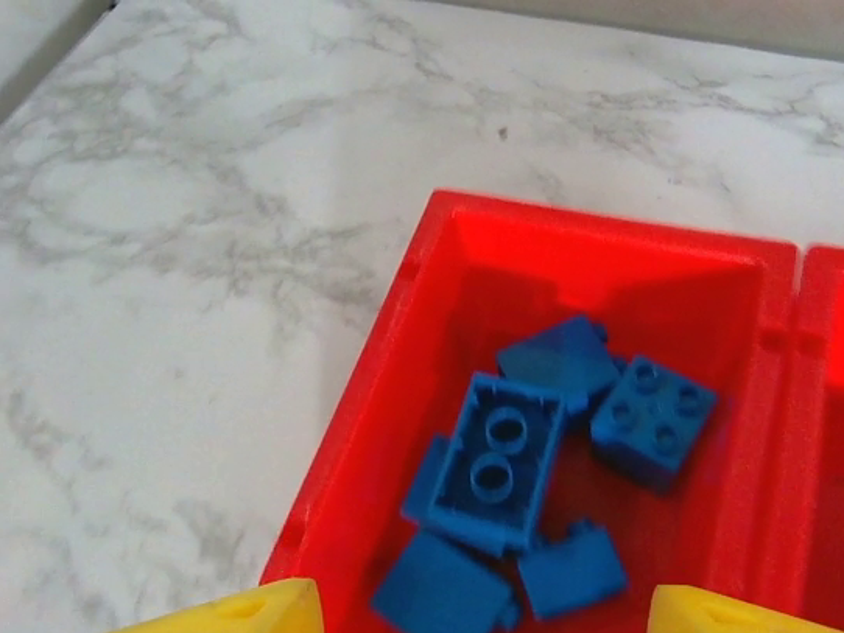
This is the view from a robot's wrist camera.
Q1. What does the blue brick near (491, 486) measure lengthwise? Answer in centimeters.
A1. 5.6 cm end to end.

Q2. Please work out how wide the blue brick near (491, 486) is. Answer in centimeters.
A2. 3.3 cm

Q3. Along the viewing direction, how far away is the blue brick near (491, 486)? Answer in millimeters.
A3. Around 190 mm.

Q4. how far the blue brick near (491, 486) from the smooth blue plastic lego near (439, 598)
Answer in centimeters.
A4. 4.2 cm or so.

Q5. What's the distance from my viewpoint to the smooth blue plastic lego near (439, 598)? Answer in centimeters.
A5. Close to 19.8 cm.

